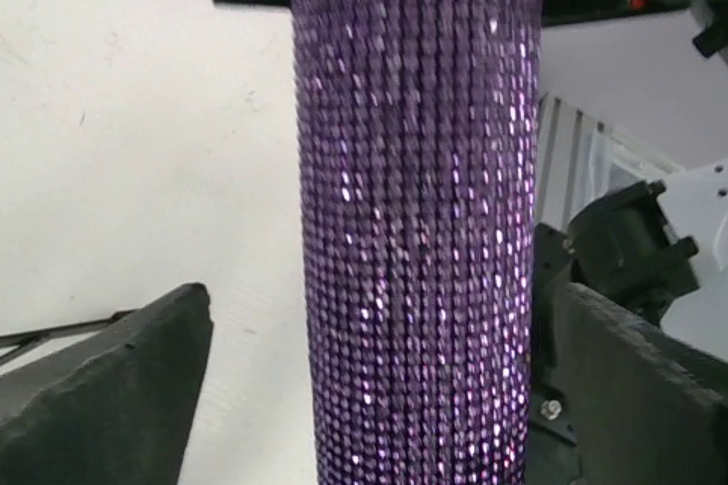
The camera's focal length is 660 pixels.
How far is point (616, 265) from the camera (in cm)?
46.1
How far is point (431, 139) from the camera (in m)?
0.091
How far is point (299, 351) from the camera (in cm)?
44.0
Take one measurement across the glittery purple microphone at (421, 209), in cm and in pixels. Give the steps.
True size ≈ 3.6 cm
Opposite edges: (303, 215), (533, 204)
Size in the image = √((533 − 303)² + (215 − 204)²) = 230 px
